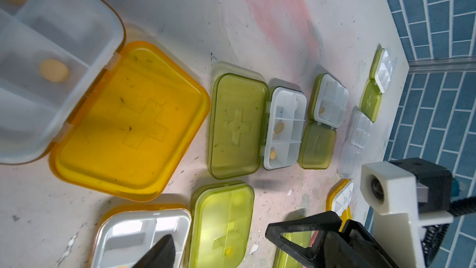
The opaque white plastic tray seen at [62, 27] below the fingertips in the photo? No.
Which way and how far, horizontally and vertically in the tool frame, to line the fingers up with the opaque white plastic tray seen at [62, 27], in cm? 10.7 cm to the left and 9.3 cm up.
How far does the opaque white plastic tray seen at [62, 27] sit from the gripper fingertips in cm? 15.2 cm.
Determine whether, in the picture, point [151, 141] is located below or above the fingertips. Above.
